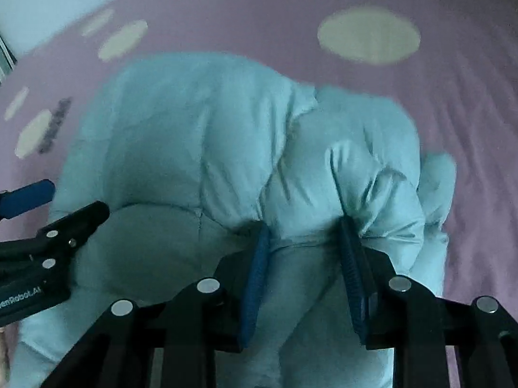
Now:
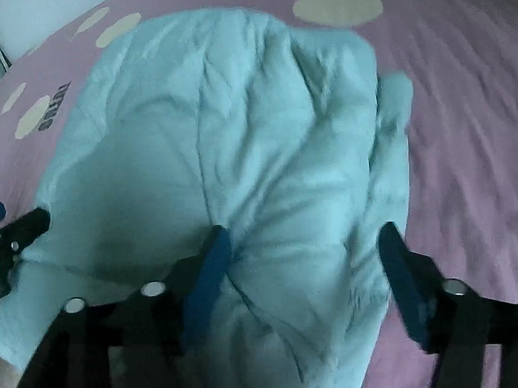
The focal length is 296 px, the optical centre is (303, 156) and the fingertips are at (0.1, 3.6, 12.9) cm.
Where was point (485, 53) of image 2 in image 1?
out of view
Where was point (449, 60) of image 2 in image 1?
[492, 116]
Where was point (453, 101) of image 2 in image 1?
[496, 174]
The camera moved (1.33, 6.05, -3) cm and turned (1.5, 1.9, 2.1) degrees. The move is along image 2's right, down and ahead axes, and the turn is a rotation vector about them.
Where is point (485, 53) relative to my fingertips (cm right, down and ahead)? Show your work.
In image 1: out of view, so can't triangulate
Depth: about 25.2 cm
Right of the camera: about 19.0 cm
Down from the camera: about -10.8 cm
From the fingertips = (right, down, depth) - fingertips = (19.0, -10.8, 25.2) - (0.1, 3.6, 12.9) = (18.9, -14.4, 12.3) cm
Between the fingers? no
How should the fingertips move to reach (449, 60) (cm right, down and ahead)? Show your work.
In image 1: (492, 116)
Lens distortion: too large to triangulate
Depth: about 25.3 cm
Right of the camera: about 14.3 cm
Down from the camera: about -9.4 cm
From the fingertips = (right, down, depth) - fingertips = (14.3, -9.4, 25.3) - (0.1, 3.6, 12.9) = (14.2, -13.0, 12.4) cm
Between the fingers? no
